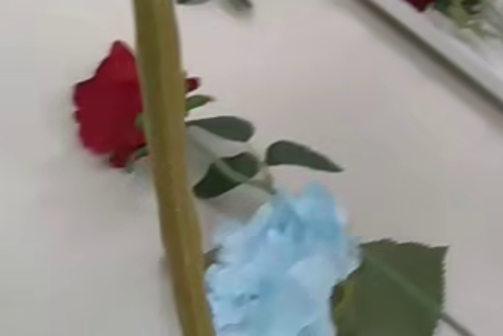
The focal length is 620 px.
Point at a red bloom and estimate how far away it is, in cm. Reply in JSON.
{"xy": [107, 113], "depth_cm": 41.9}
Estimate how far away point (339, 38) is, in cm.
72.5
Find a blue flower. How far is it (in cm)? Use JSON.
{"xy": [278, 278], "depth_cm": 33.7}
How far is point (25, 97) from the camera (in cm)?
46.5
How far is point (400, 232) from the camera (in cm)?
52.0
